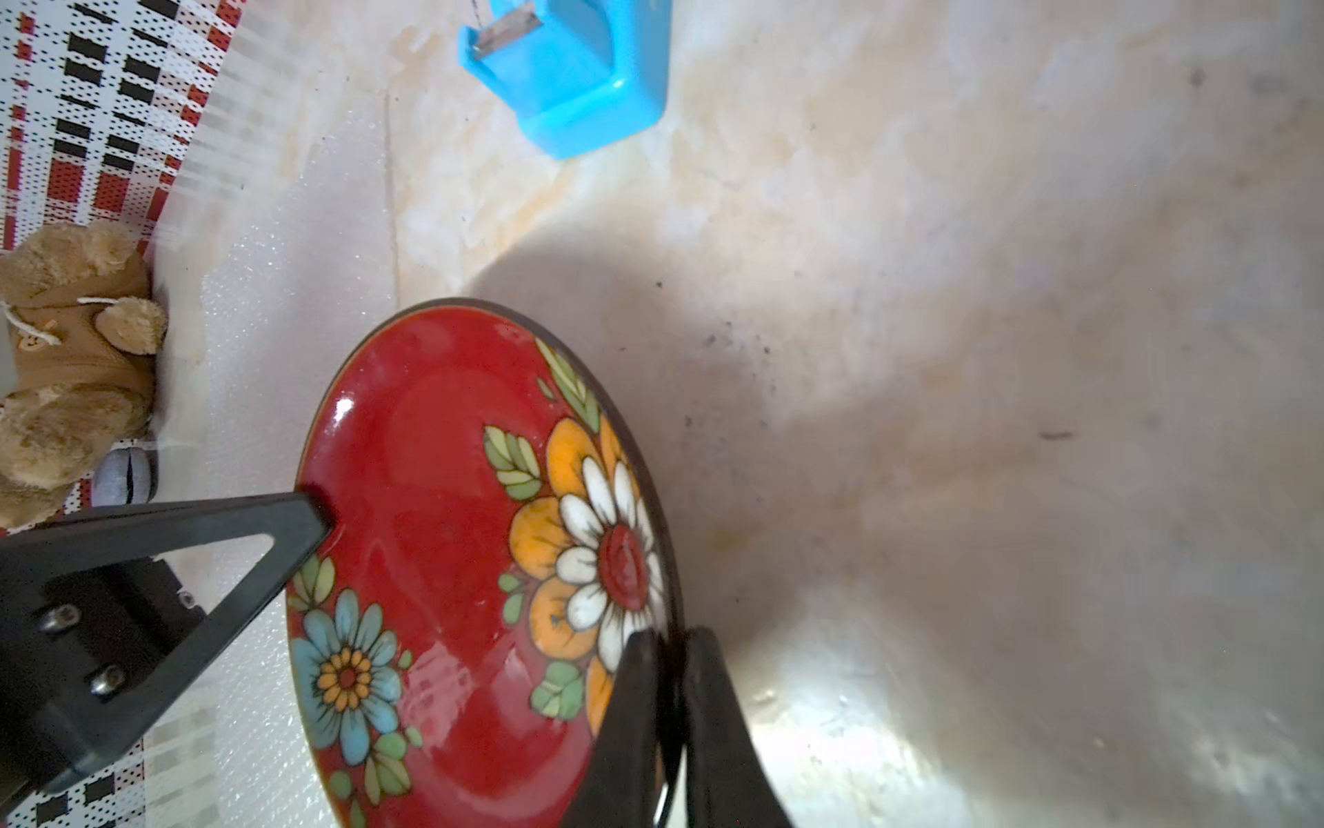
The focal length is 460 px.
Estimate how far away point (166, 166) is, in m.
0.547
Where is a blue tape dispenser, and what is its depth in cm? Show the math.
Location: (567, 58)
Opposite edges: (480, 80), (667, 80)
Span in pixels = 667 − 480 = 187 px
Physical span ≈ 5.4 cm
Depth = focal length × physical span ÷ span in pixels = 460 × 5.4 ÷ 187 = 13.3 cm
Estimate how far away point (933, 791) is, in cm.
10.0
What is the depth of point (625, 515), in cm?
10.9
